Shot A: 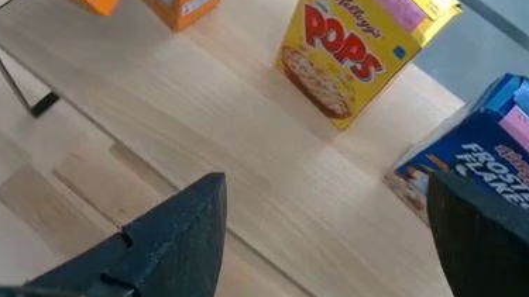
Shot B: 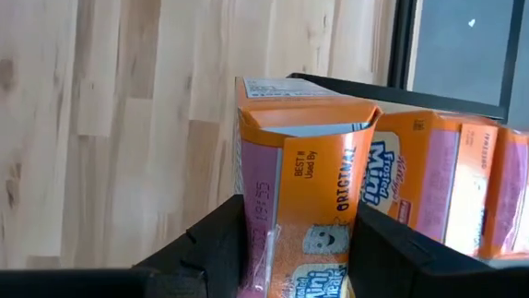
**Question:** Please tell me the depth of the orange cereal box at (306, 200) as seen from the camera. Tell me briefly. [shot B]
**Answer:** Approximately 80mm.

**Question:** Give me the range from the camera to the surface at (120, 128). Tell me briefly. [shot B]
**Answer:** Around 354mm.

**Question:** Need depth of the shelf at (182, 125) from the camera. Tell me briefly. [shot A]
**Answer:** Depth: 308mm.

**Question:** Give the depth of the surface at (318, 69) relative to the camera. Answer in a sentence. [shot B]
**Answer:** It's 411mm away.

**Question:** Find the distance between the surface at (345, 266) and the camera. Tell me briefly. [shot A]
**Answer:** 298mm, roughly.

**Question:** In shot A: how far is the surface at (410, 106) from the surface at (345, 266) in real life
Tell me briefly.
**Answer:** About 134mm.

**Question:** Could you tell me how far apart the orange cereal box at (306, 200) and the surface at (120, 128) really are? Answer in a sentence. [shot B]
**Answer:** I get 331mm.

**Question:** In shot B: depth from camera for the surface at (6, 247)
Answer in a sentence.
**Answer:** Its depth is about 331mm.

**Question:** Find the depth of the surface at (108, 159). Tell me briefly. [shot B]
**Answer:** 353mm.

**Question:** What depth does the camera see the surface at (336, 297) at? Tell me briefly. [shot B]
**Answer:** Around 92mm.

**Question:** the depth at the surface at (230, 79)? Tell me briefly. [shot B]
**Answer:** Close to 383mm.

